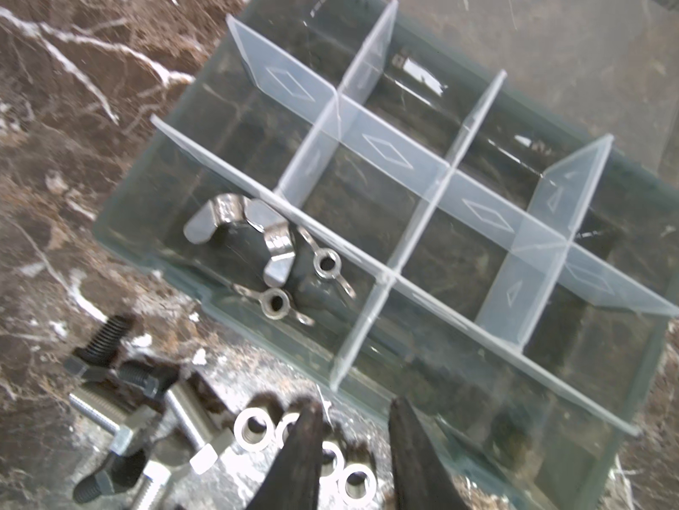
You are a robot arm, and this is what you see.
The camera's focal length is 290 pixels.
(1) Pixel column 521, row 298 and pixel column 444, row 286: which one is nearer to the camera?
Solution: Pixel column 521, row 298 is the nearer one.
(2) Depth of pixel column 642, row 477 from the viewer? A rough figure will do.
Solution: Close to 19 cm.
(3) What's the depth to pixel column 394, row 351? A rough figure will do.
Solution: The camera is 20 cm from pixel column 394, row 351.
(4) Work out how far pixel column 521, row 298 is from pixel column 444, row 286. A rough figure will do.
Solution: Estimated: 5 cm.
